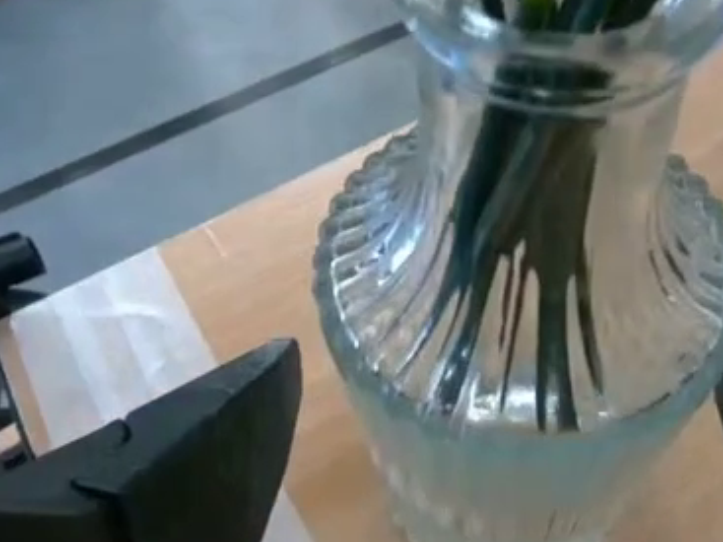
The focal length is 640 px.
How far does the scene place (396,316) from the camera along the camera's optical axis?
0.318ft

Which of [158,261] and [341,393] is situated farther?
[158,261]

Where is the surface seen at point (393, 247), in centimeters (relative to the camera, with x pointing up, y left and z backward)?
(0.4, -0.5, -9.8)

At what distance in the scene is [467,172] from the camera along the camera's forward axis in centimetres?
8.1

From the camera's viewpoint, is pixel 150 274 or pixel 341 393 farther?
pixel 150 274

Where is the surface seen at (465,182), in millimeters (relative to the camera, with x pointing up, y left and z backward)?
(11, -14, -81)

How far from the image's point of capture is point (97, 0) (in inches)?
89.24

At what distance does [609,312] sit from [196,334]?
138 mm

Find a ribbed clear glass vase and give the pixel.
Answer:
(526, 361)

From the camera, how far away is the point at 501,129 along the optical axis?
0.073 m

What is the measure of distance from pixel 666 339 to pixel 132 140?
1.866 meters

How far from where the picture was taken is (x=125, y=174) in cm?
173.2

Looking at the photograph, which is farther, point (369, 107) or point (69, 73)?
point (69, 73)

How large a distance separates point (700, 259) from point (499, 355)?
0.115 ft

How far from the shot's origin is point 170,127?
181.8 cm

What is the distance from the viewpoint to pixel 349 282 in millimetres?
103

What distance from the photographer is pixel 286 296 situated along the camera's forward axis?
20.0 cm

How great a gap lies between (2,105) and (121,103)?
13.57 inches
